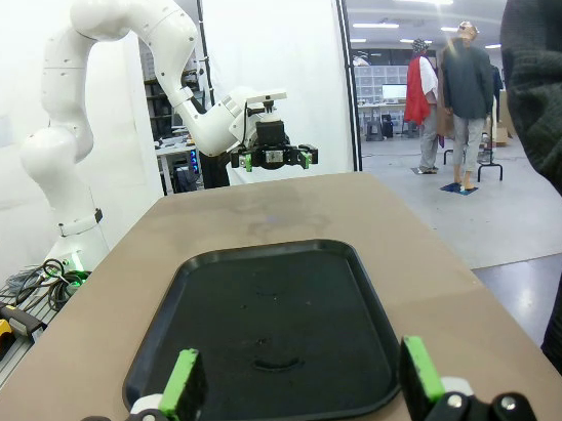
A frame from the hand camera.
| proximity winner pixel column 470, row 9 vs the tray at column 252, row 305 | the tray at column 252, row 305 |
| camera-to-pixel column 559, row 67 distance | 28 centimeters |
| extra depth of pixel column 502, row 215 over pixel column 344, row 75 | 62 centimeters |
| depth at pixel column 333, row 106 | 239 centimeters |
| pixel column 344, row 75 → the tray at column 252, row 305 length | 221 centimeters |
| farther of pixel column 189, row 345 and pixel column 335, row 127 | pixel column 335, row 127 |
